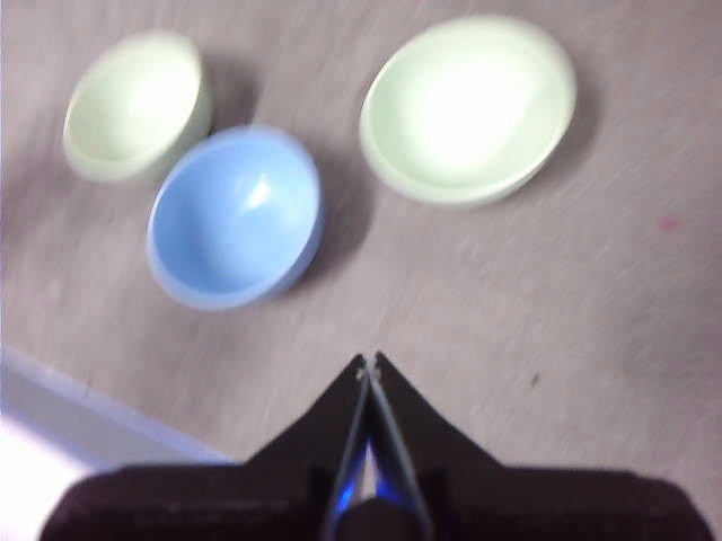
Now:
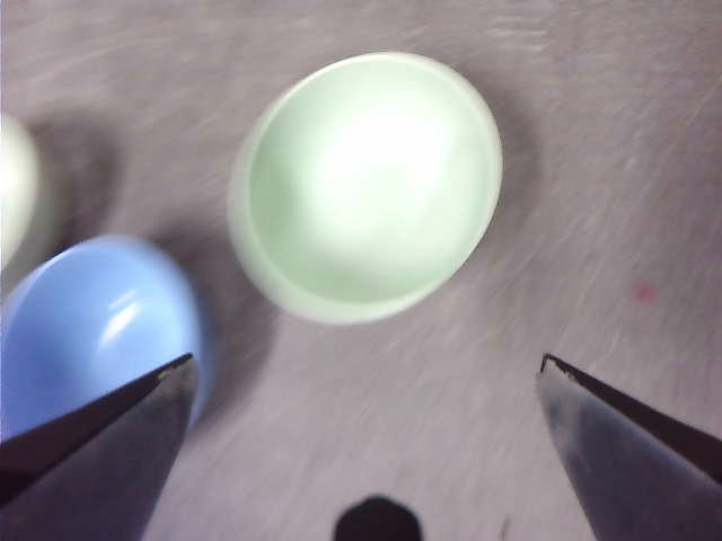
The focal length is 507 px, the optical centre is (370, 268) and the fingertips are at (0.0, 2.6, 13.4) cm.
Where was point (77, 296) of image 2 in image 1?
[225, 174]
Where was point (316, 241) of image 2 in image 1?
[417, 156]
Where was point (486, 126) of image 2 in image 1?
[560, 81]
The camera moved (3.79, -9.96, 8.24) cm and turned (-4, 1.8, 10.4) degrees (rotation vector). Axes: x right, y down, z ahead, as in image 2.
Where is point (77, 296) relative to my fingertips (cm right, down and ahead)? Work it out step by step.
Same point in image 1: (225, 174)
Lens distortion: small
Corrected for the turn = (225, 174) rotated by (4, -1.8, -10.4) degrees = (187, 166)
Shift in y = 166 - 296 = -130 px
Pixels from centre = 166 - 268 = -102 px
Depth = (focal length * move down - pixels from centre * move ahead) / shift = (507 * (-9.96) - (-102) * 8.24) / (-130) = (-5049.72 - (-840.48)) / (-130) = -4209.24 / (-130) = 32.4 cm
Right of the camera: about -18.5 cm
Down from the camera: about 1.8 cm
From the fingertips = (right, down, depth) - fingertips = (-18.5, 1.8, 32.4) - (0.0, 2.6, 13.4) = (-18.5, -0.8, 19.0) cm
Between the fingers? no
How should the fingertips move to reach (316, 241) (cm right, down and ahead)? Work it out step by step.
Same point in image 1: (417, 156)
Lens distortion: small
Corrected for the turn = (417, 156) rotated by (4, -1.8, -10.4) degrees = (377, 113)
Shift in y = 113 - 241 = -128 px
Pixels from centre = 113 - 268 = -155 px
Depth = (focal length * move down - pixels from centre * move ahead) / shift = (507 * (-9.96) - (-155) * 8.24) / (-128) = (-5049.72 - (-1277.2)) / (-128) = -3772.52 / (-128) = 29.5 cm
Right of the camera = (x - centre x) * depth / focal length = (316 - 370) * 29.5 / 507 = -3.1 cm
Down from the camera = (y - centre y) * depth / focal length = (241 - 268) * 29.5 / 507 = -1.6 cm
From the fingertips = (right, down, depth) - fingertips = (-3.1, -1.6, 29.5) - (0.0, 2.6, 13.4) = (-3.1, -4.2, 16.1) cm
Between the fingers? no
